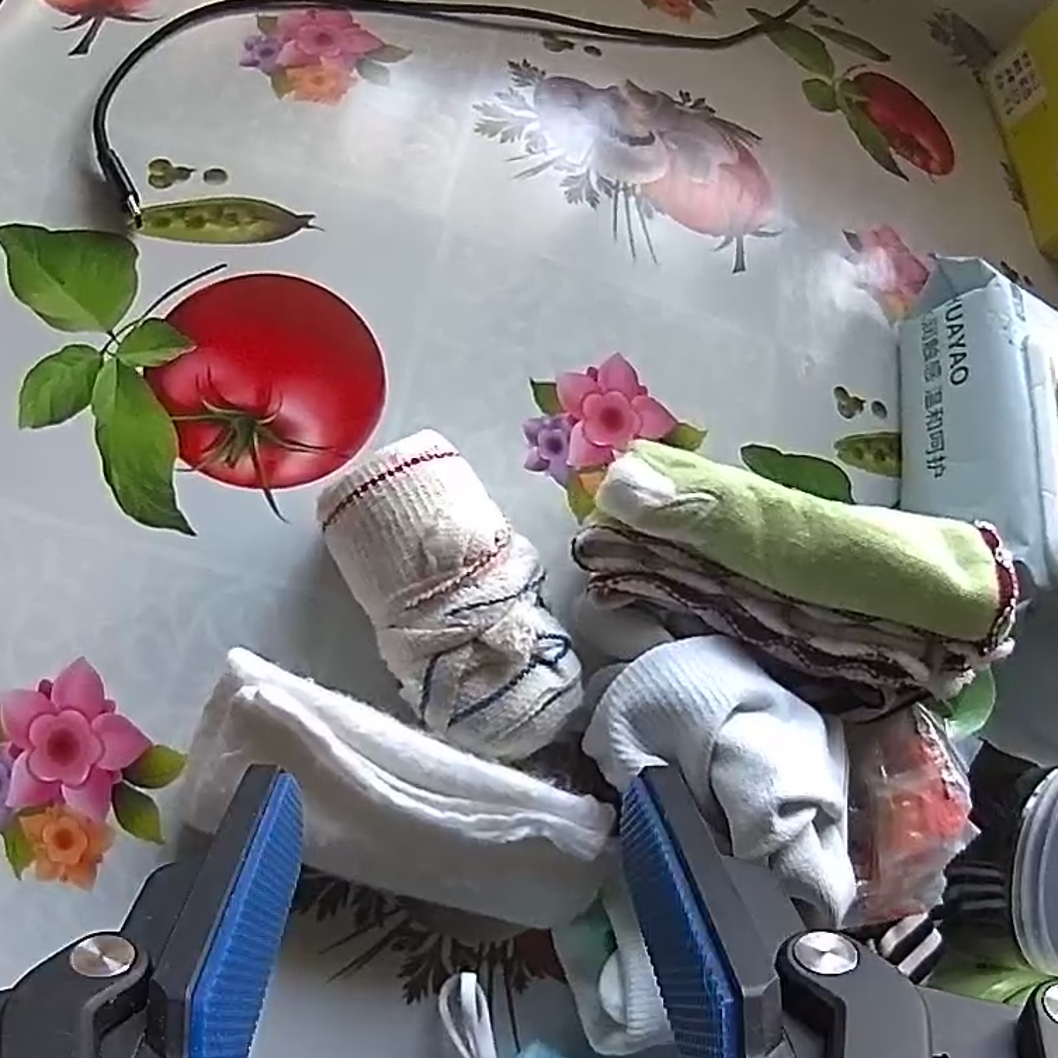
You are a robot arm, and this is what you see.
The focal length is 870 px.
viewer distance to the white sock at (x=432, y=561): 20 centimetres.
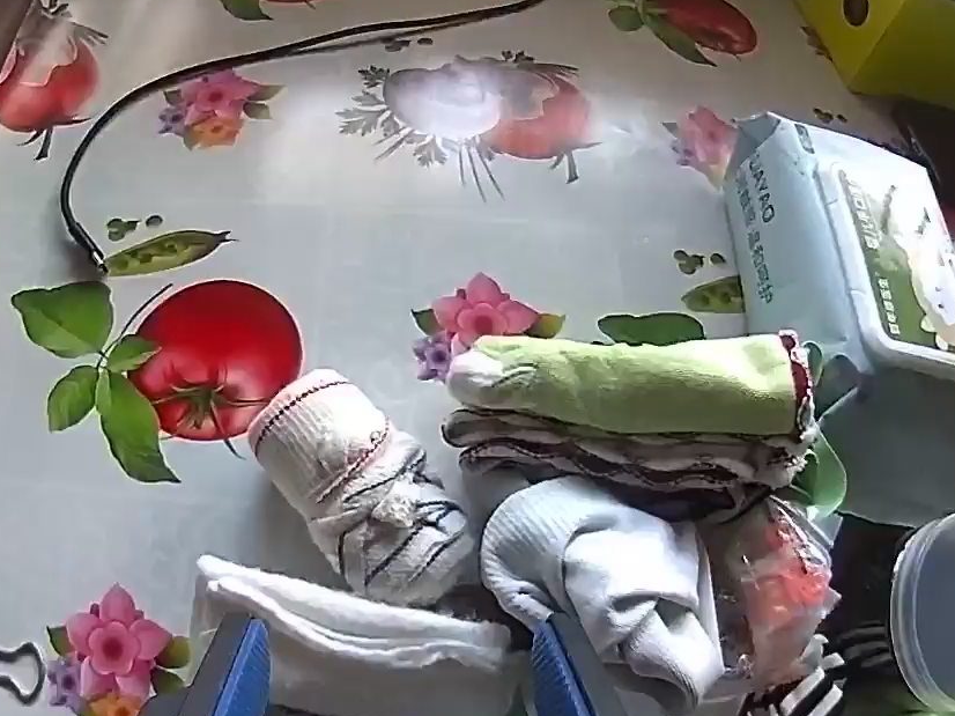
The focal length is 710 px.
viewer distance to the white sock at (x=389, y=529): 21 centimetres.
